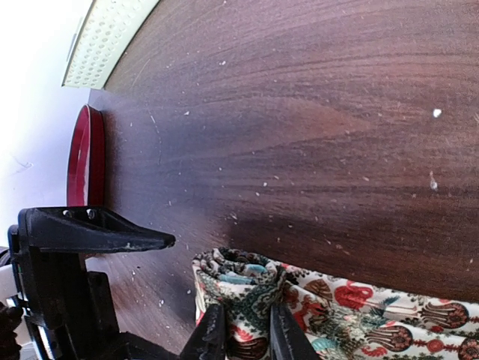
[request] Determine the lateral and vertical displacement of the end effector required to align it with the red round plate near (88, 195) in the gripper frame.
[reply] To line the gripper up with the red round plate near (88, 195) in its own frame, it should move 8.6in left and 2.3in down.
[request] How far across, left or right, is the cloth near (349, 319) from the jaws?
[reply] I need to move sideways to line up with the cloth near (349, 319), and the move is 1.5in right.
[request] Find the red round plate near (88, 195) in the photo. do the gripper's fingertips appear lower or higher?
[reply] In the photo, the gripper's fingertips appear lower than the red round plate near (88, 195).
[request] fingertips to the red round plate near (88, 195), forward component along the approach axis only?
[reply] Along the tool axis, the red round plate near (88, 195) sits beyond the tool tip by 8.4in.
